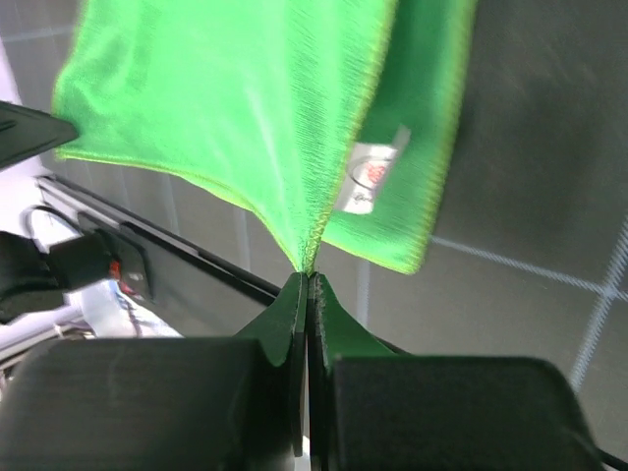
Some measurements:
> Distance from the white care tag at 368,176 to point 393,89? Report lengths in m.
0.037 m
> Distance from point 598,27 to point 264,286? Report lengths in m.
0.230 m
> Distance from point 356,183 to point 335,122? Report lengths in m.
0.033 m
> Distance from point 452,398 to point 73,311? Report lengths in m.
0.858 m
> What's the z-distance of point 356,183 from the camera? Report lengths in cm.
17.4 cm
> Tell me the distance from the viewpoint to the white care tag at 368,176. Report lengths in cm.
17.1 cm
